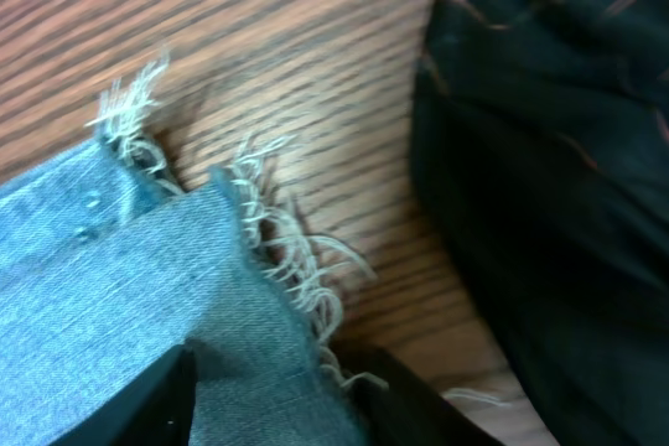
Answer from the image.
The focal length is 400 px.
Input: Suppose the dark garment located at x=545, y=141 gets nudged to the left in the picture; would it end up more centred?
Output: yes
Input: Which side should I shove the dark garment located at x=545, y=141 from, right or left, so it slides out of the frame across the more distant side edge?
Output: right
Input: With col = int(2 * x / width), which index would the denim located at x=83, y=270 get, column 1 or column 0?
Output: column 0
